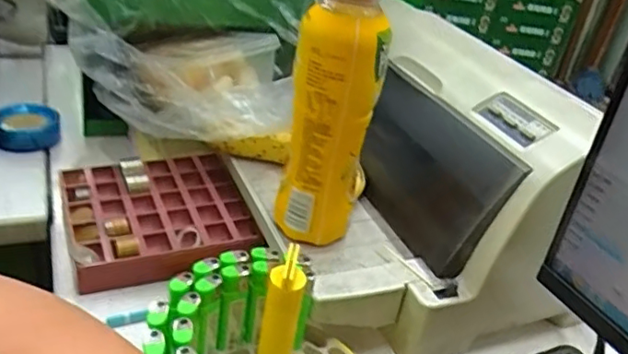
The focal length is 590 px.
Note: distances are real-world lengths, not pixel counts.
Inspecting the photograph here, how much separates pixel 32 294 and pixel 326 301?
0.689 ft

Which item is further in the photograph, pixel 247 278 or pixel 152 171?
pixel 152 171

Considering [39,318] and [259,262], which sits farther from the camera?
[259,262]

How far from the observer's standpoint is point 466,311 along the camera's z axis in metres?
0.43

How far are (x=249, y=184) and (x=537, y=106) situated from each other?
254 millimetres

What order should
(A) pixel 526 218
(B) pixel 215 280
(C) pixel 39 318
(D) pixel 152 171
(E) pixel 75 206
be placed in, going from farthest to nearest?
(D) pixel 152 171 → (E) pixel 75 206 → (A) pixel 526 218 → (B) pixel 215 280 → (C) pixel 39 318

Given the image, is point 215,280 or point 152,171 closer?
point 215,280

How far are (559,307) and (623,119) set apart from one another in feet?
0.64

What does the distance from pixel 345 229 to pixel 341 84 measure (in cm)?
13.0

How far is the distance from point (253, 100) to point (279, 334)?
23.6 cm

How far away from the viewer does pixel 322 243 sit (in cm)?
46.2

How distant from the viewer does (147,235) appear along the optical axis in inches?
18.69

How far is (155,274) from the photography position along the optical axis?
18.35 inches

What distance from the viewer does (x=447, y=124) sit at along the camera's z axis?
0.49m

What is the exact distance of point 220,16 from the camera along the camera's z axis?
1.936 feet

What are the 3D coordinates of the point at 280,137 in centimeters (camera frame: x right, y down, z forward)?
(-3.1, -3.6, 53.5)

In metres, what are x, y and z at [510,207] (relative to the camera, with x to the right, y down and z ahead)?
(0.143, 0.022, 0.426)

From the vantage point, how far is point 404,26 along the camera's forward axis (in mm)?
584

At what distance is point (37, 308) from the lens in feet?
0.76

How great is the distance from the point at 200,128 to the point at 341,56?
0.582 ft

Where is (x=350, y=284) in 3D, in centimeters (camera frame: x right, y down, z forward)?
(2.6, 7.8, 42.4)

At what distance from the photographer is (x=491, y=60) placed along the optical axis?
21.13 inches

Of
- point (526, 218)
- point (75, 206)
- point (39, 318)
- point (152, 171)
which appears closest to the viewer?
point (39, 318)
